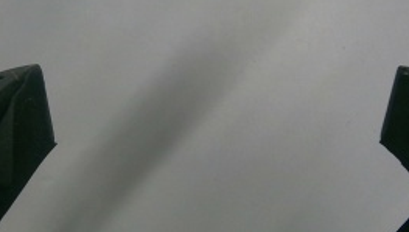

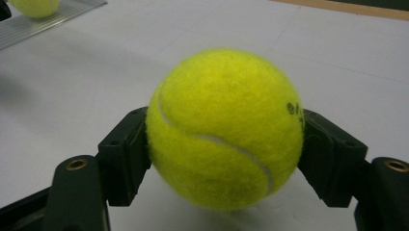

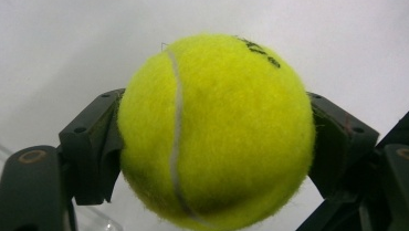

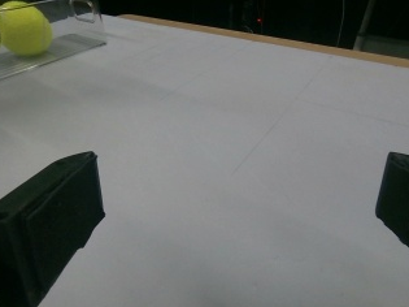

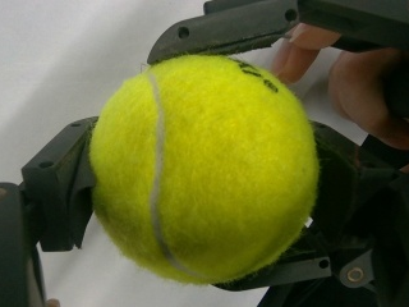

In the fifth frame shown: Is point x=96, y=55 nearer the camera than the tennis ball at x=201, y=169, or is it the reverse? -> The tennis ball at x=201, y=169.
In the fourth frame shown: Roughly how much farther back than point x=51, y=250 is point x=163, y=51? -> 343 millimeters.
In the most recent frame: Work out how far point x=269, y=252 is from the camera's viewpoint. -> 70 millimeters.
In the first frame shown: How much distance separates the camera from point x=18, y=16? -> 136 millimeters.
